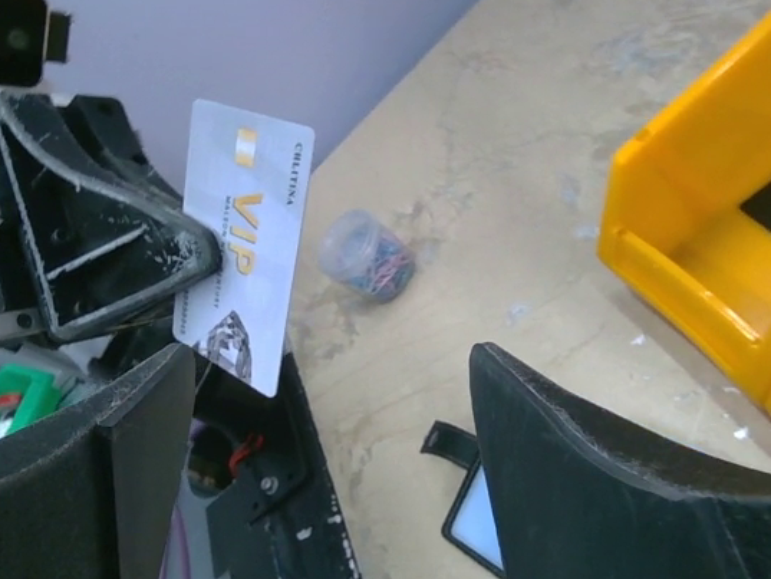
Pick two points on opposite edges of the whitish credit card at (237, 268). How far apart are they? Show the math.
Actual size ~ 8.3 cm
Edges: (226, 369), (254, 114)
Size in the image = sqrt((254 - 226)**2 + (369 - 114)**2) = 257 px
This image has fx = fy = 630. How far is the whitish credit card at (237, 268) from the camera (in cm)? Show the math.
Depth = focal length * actual size / size in the image = 630 * 8.3 / 257 = 20.3 cm
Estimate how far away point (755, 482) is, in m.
0.067
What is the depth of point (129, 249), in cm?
22.2
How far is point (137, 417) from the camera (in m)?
0.106
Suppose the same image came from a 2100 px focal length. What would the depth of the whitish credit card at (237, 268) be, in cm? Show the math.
Depth = focal length * actual size / size in the image = 2100 * 8.3 / 257 = 67.8 cm
